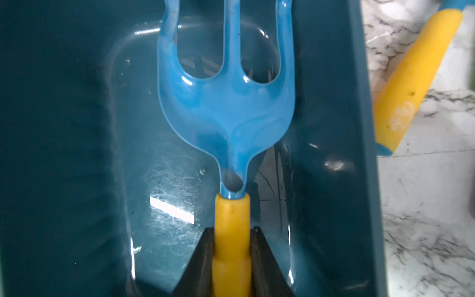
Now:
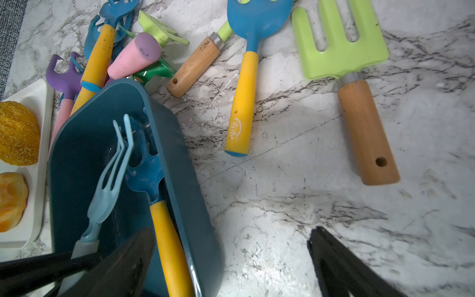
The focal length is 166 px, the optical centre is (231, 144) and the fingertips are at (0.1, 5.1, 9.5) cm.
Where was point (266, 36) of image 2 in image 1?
out of view
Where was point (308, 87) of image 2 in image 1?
[464, 101]
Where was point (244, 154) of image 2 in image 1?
[391, 154]
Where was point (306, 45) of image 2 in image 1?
out of view
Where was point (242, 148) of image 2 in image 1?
[395, 146]
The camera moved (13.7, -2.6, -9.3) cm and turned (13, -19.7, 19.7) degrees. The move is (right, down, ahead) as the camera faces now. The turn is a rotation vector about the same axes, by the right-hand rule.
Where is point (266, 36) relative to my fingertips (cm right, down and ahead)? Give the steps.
Same point in image 1: out of view, so can't triangulate
Depth by eye ≈ 18.2 cm
Right of the camera ≈ 3.8 cm
Down from the camera ≈ -11.0 cm
Offset = (right, down, depth) − fingertips = (3.8, -11.0, 18.2) − (0.1, 5.1, 9.5) = (3.7, -16.1, 8.7) cm
If I closed now, would that point be between the fingertips? no
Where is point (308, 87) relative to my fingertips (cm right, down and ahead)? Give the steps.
Same point in image 1: (464, 101)
Lens distortion: small
Corrected for the turn = (464, 101) rotated by (-13, 19.7, -19.7) degrees = (668, -25)
Disparity in x = 668 − 308 = 360 px
Pixels from centre = 668 − 231 = 437 px
Depth = (focal length × move right − pixels from centre × move ahead) / disparity = (166 × 13.7 − 437 × (-9.3)) / 360 = (2274.2 − (-4064.1)) / 360 = 6338.3 / 360 = 17.6 cm
Right of the camera ≈ 8.2 cm
Down from the camera ≈ -5.6 cm
Offset = (right, down, depth) − fingertips = (8.2, -5.6, 17.6) − (0.1, 5.1, 9.5) = (8.1, -10.7, 8.1) cm
If I closed now, would that point be between the fingertips? no
